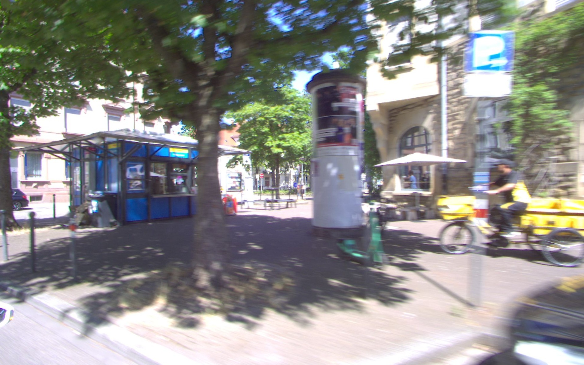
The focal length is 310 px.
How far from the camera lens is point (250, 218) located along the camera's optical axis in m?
12.1

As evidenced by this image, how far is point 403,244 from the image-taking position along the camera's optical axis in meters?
6.91

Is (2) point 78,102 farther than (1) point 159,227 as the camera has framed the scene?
No

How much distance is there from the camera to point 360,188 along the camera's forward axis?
26.0 feet

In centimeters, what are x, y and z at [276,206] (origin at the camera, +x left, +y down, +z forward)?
(97, 141, 1893)

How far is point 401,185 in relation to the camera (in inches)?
519

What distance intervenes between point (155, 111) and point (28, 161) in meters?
25.2

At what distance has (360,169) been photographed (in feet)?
26.1

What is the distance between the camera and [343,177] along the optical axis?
774cm

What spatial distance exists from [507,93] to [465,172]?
295 inches

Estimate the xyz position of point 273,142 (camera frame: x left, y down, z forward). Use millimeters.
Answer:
(1084, -2304, 18496)

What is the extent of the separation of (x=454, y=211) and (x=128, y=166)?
952 cm

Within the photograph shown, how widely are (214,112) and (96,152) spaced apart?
8.94 metres

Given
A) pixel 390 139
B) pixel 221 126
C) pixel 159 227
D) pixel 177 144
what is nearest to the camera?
pixel 221 126

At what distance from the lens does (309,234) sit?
8.44m

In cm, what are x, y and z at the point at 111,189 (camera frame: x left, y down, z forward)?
(606, 23, 1033)

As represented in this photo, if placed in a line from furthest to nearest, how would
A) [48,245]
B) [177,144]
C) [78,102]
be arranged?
1. [177,144]
2. [48,245]
3. [78,102]

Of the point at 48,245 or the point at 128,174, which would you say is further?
the point at 128,174

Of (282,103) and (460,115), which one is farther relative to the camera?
(460,115)

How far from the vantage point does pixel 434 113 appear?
11332 mm

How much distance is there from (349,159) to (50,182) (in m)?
26.3

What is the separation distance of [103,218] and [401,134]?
11.4 m

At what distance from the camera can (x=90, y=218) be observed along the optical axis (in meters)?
10.1
